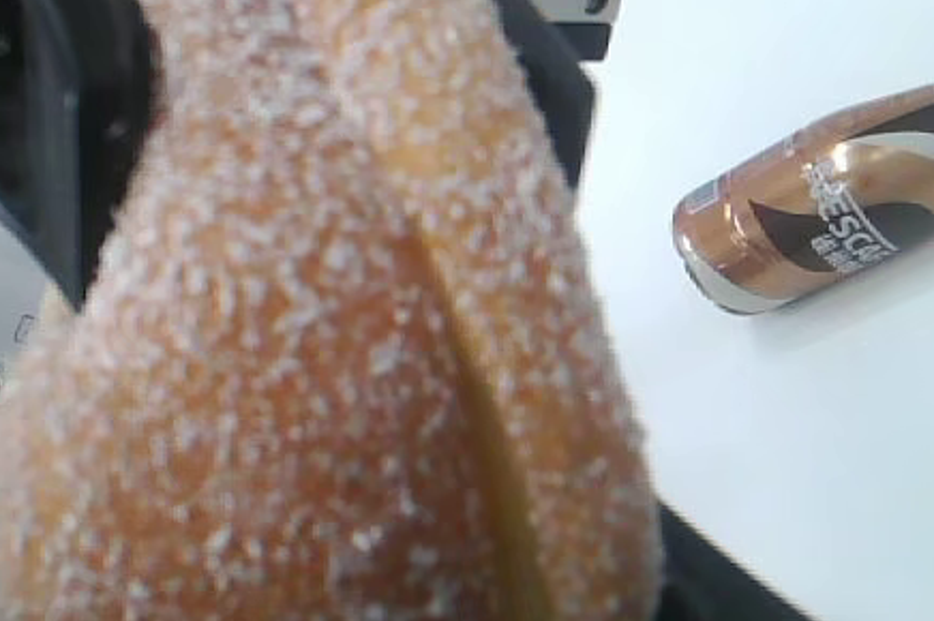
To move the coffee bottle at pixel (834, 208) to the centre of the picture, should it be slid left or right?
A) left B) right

A)

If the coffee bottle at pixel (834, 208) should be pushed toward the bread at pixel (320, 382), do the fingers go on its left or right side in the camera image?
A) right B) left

A)

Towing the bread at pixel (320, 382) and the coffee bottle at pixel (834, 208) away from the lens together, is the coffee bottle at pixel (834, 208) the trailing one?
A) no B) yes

A)

